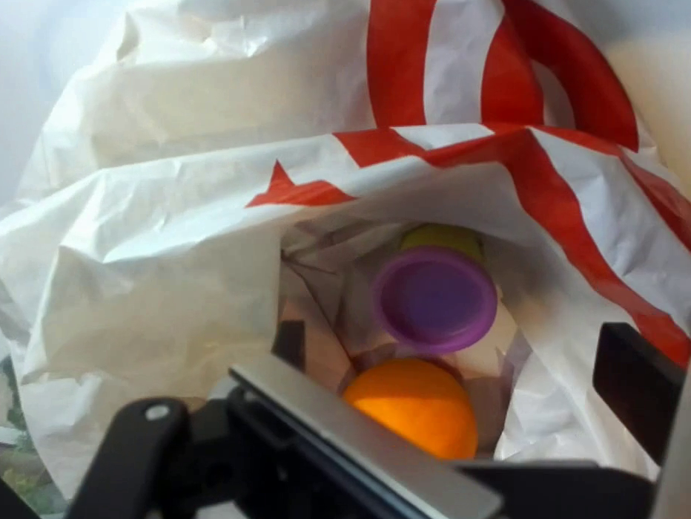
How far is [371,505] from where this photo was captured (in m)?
0.079

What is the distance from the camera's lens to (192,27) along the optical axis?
192mm

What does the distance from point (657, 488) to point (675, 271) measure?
111mm

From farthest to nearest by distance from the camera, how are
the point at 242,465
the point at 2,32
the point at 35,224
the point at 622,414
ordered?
the point at 2,32 > the point at 35,224 > the point at 622,414 > the point at 242,465

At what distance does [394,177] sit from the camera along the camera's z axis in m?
0.164

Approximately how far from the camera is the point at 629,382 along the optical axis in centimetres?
14.4

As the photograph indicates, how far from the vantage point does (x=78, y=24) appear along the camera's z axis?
0.253 metres

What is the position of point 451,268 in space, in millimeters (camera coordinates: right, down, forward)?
(40, 3, 204)

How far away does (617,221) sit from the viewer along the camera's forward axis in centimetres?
16.4

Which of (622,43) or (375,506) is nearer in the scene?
(375,506)

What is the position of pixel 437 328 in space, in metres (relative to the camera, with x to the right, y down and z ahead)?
(0.036, 0.028, 0.216)

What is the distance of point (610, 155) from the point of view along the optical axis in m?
0.160

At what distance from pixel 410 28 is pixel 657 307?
0.401 ft

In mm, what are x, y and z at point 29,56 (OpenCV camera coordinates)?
(-154, -99, 268)

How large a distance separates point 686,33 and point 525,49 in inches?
2.40

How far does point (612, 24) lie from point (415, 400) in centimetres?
17.5

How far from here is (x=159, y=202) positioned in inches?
7.05

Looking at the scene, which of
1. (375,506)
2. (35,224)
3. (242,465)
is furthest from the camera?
(35,224)

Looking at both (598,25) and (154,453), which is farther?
(598,25)

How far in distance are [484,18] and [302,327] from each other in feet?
0.377

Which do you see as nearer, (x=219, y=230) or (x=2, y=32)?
(x=219, y=230)

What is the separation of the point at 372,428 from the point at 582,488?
0.035 meters

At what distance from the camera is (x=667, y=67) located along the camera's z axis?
20.6 centimetres
